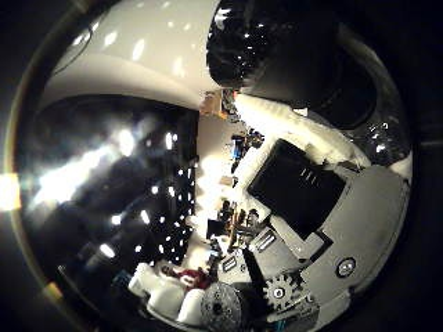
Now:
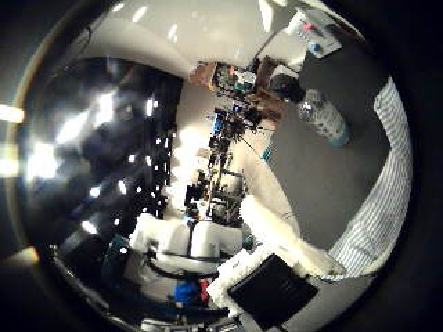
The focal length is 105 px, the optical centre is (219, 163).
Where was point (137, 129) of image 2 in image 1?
[158, 161]
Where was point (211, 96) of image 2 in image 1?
[227, 124]
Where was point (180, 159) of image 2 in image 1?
[204, 188]
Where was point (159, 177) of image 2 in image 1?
[183, 207]
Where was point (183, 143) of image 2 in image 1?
[205, 172]
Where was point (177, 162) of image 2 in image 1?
[201, 191]
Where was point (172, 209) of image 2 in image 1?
[196, 239]
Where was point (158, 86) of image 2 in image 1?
[176, 120]
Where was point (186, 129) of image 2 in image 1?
[207, 158]
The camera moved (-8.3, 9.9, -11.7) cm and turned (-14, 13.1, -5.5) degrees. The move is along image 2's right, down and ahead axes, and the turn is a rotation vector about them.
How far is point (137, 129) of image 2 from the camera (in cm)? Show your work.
Same point in image 1: (158, 161)
Lens distortion: too large to triangulate
Depth ~ 328.5 cm
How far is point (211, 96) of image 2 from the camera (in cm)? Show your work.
Same point in image 1: (227, 124)
Lens distortion: too large to triangulate
Depth ~ 505.1 cm
